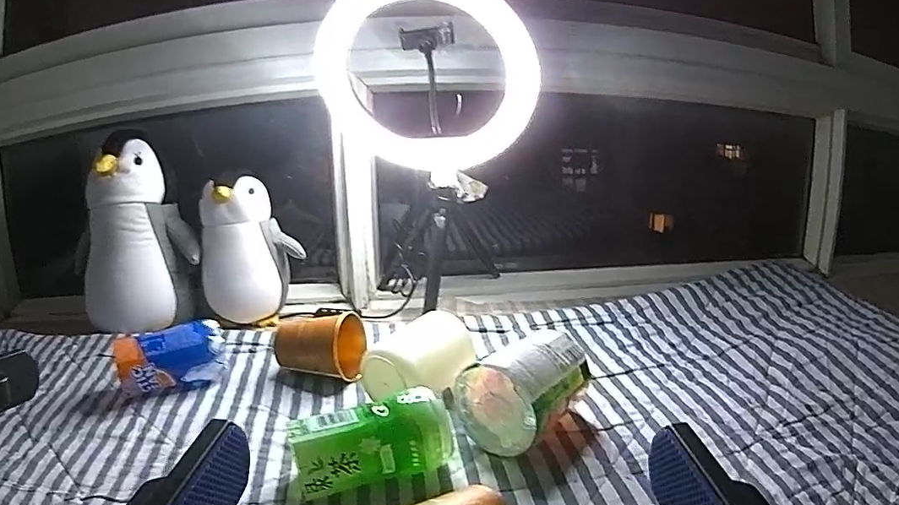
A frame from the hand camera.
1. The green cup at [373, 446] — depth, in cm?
36.7 cm
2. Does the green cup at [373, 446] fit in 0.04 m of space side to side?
no
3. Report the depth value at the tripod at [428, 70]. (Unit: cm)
61.4 cm
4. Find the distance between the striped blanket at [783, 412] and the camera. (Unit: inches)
17.1 in
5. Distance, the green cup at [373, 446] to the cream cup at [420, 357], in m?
0.122 m
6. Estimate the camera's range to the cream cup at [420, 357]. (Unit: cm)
47.4 cm
